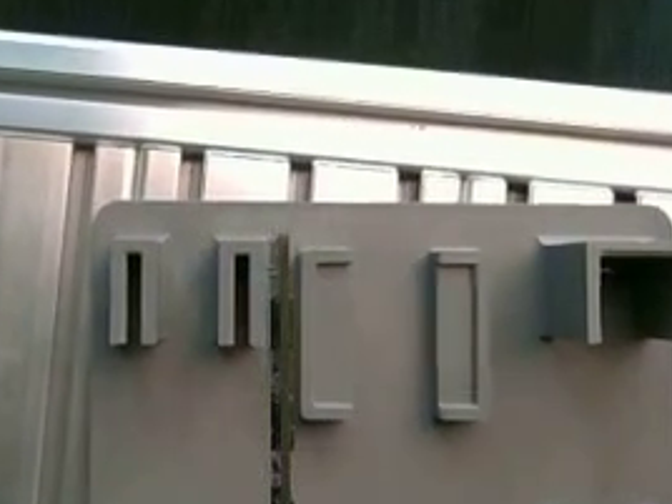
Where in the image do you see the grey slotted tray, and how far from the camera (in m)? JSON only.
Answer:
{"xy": [467, 482], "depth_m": 0.357}

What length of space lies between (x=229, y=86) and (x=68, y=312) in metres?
0.099

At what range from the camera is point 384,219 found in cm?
35.6

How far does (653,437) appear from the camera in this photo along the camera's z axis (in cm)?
36.6

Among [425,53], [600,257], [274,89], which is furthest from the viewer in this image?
[425,53]

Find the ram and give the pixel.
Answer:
(287, 404)

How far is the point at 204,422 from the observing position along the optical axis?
1.138ft

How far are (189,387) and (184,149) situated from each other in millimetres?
85

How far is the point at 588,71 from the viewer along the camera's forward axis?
1185 mm

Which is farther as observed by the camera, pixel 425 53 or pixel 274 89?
pixel 425 53

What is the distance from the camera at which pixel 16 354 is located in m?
0.344

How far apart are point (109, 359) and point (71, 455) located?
0.121ft

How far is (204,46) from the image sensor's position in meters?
1.127

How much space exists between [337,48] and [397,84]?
0.800 meters

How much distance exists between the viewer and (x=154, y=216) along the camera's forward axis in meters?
0.346

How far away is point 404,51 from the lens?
115.5 centimetres

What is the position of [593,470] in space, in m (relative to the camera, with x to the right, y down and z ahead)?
(0.089, 0.076, 0.363)

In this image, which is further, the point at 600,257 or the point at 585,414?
the point at 585,414

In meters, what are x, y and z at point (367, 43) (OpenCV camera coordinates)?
(0.034, -0.240, 1.150)
